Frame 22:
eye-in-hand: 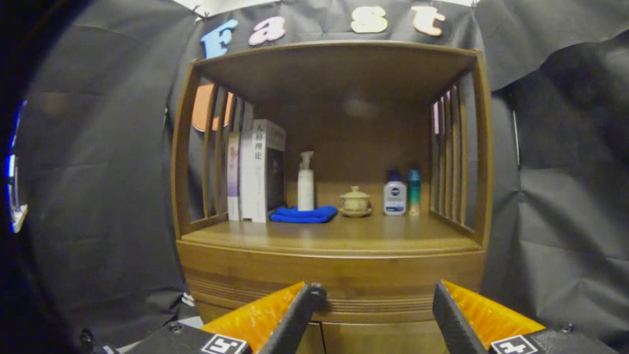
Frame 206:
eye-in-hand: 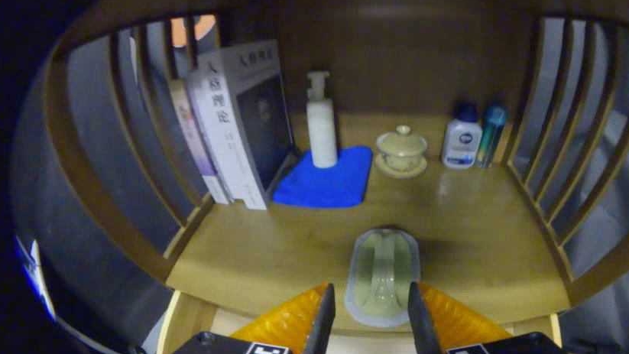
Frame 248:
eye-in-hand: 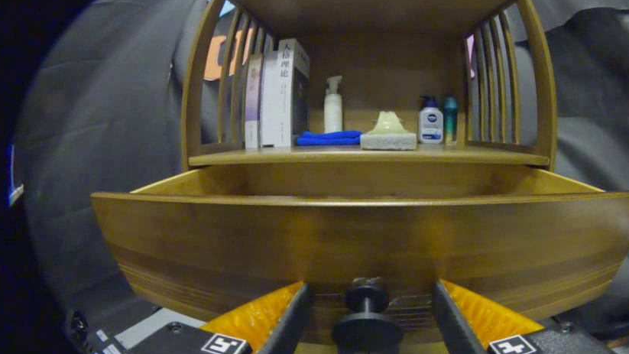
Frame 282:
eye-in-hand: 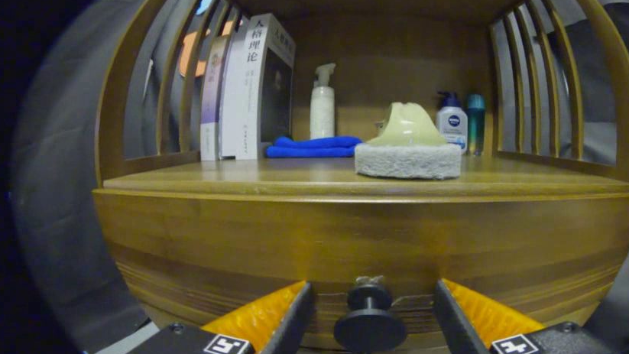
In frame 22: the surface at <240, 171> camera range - 0.59 m.
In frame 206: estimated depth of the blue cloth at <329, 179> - 0.40 m.
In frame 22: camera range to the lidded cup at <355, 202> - 0.62 m.
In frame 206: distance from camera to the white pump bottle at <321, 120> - 0.40 m.
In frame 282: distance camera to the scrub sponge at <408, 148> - 0.14 m.
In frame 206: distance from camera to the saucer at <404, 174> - 0.39 m.
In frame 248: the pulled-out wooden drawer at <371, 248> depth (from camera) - 0.13 m.
